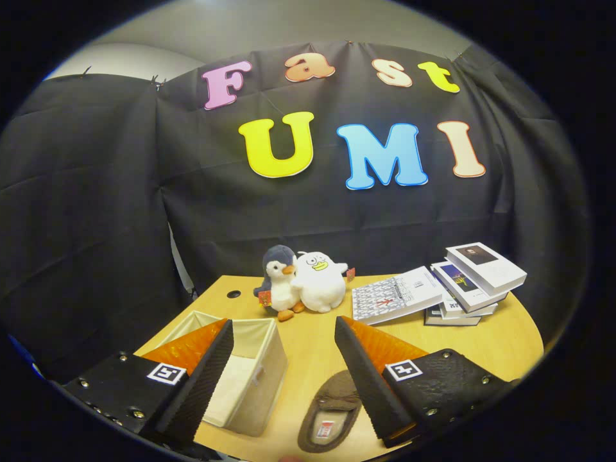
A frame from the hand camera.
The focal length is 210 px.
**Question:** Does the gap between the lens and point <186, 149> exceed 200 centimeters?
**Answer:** No.

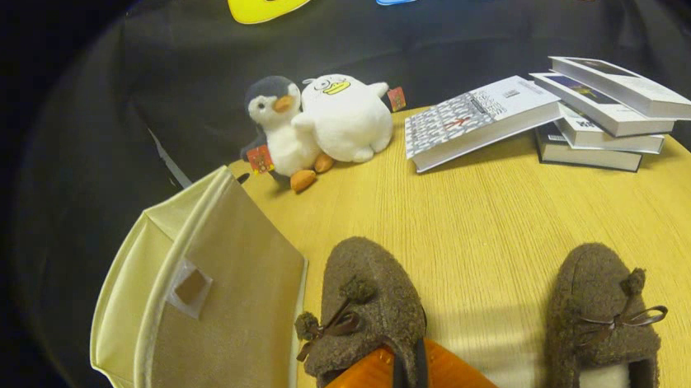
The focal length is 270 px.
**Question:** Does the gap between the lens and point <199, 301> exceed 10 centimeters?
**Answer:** Yes.

